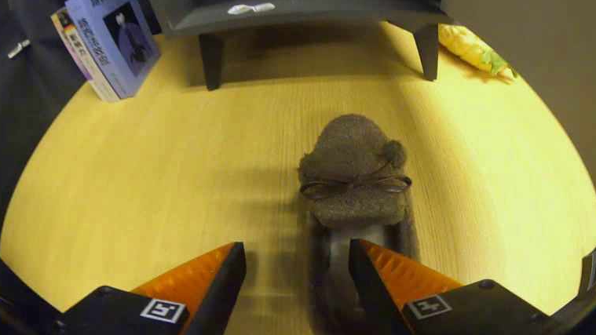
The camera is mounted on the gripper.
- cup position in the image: no cup in view
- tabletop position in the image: column 133, row 176
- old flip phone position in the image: not found
